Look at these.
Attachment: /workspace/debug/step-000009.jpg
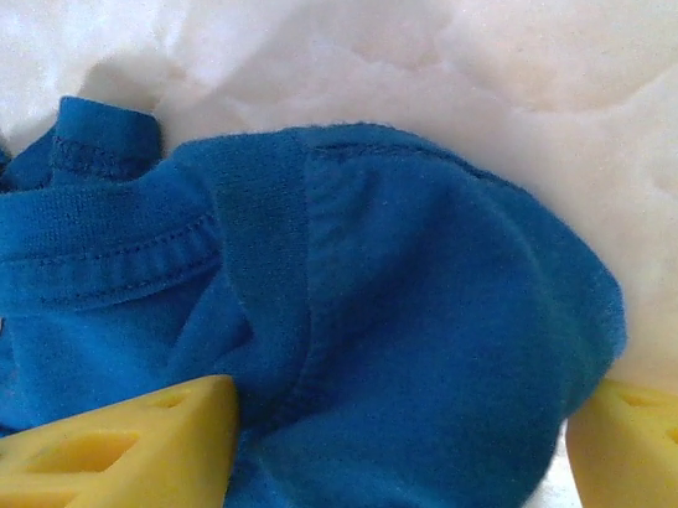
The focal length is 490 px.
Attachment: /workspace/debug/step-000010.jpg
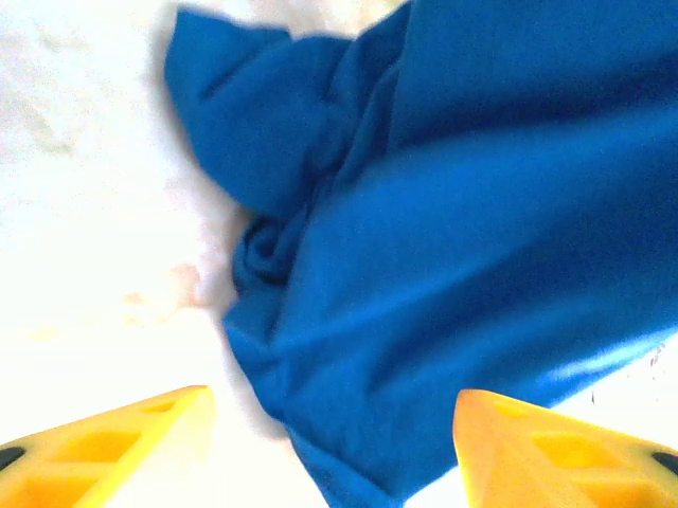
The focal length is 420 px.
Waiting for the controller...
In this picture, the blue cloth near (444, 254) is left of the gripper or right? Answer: Right
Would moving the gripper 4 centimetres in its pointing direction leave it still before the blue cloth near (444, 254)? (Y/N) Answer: Y
